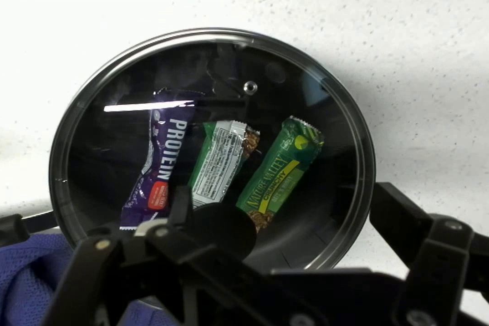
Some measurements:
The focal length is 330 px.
1. If a laser pointer held at the purple bar located at (158, 164) put its dot on the green bar located at (282, 169), in which direction across the image was it shining, right or left?
right
2. Which way would a fan aimed from the green bar located at (282, 169) at the purple bar located at (158, 164) push the air, right or left as seen by the camera?
left
